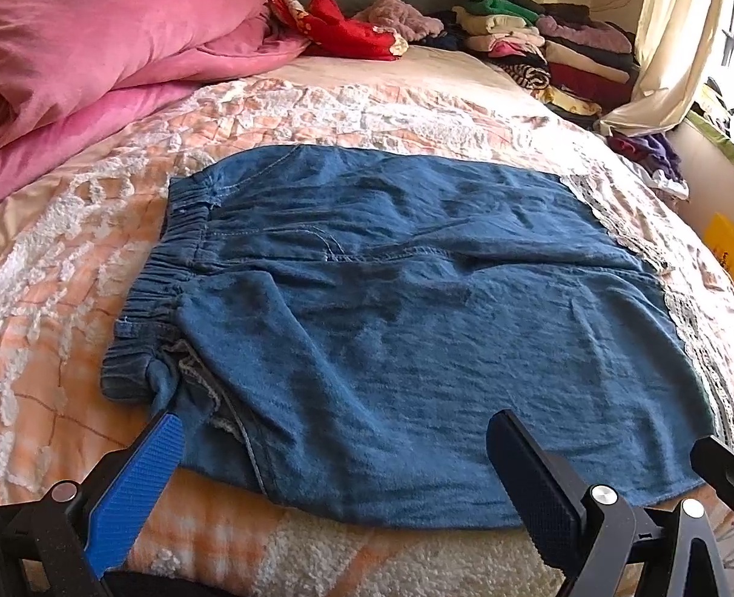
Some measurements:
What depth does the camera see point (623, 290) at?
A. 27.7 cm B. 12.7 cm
A. 27.7 cm

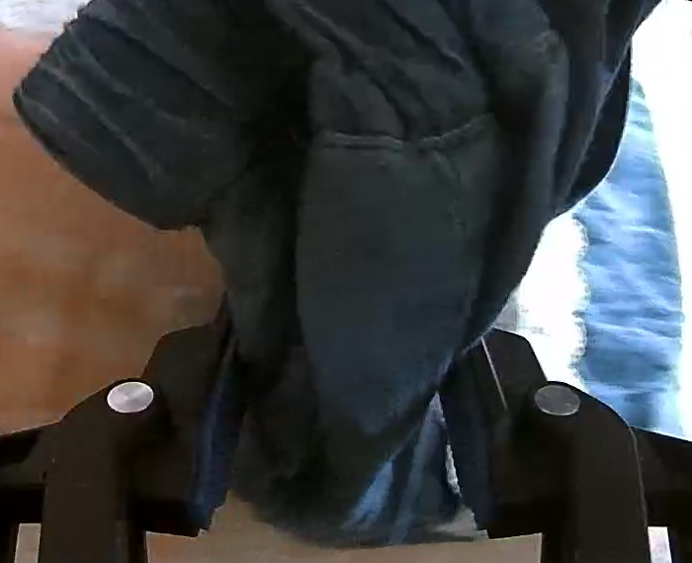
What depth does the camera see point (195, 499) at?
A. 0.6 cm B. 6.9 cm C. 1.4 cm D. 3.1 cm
B. 6.9 cm

